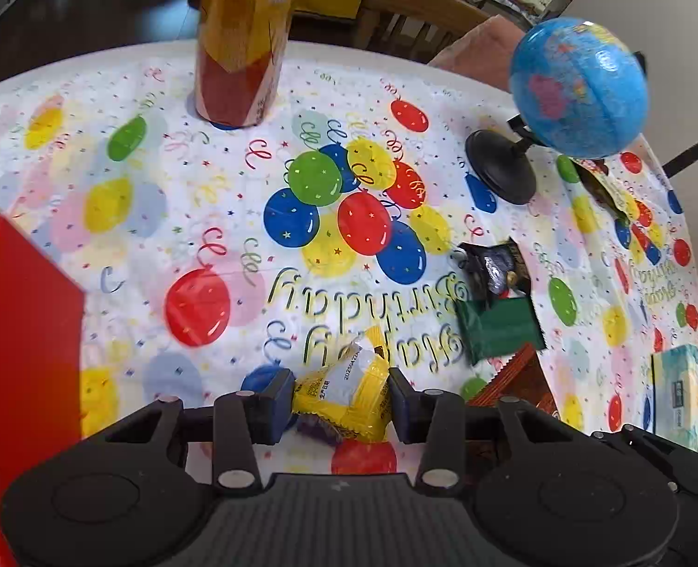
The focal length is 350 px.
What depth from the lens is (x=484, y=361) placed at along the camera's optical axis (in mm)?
257

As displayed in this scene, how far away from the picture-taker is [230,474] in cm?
5.9

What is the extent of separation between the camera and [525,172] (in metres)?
0.341

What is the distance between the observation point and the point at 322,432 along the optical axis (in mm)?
201

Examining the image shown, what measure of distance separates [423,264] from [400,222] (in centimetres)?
3.9

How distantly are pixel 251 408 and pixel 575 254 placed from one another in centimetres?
38.9

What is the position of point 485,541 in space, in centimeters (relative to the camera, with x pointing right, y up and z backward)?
(2.2, -4.1, -4.1)

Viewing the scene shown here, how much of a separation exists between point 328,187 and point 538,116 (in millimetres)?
191

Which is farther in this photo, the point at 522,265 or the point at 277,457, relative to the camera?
the point at 522,265

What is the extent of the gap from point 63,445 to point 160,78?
12.48 inches

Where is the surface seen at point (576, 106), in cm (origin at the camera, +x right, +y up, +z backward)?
(17.6, 13.8, -20.1)

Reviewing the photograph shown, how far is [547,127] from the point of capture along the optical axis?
23.8 cm

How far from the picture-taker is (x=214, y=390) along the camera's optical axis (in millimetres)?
191

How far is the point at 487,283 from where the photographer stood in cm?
25.5

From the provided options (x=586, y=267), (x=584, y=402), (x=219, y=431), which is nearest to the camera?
(x=219, y=431)

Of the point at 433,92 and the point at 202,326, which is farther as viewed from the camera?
the point at 433,92

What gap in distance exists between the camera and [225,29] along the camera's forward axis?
173 millimetres
